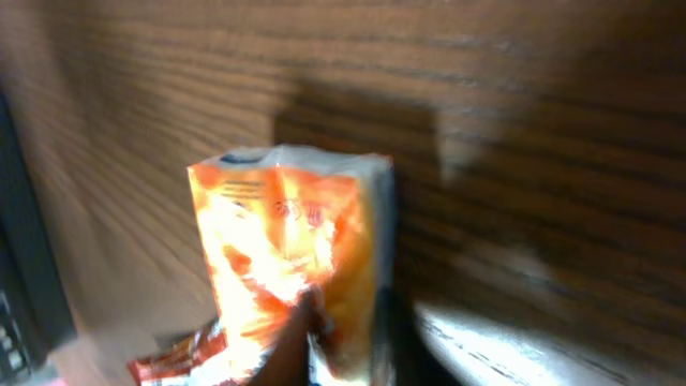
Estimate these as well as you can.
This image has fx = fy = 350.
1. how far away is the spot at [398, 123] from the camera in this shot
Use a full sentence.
By my estimate, the spot at [398, 123] is 8.8 centimetres from the camera.
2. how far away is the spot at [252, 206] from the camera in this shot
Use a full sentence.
By my estimate, the spot at [252, 206] is 8.6 centimetres from the camera.
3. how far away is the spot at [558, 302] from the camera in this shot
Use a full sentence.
By my estimate, the spot at [558, 302] is 7.6 centimetres from the camera.
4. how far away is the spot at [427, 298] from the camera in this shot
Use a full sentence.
By my estimate, the spot at [427, 298] is 9.7 centimetres from the camera.
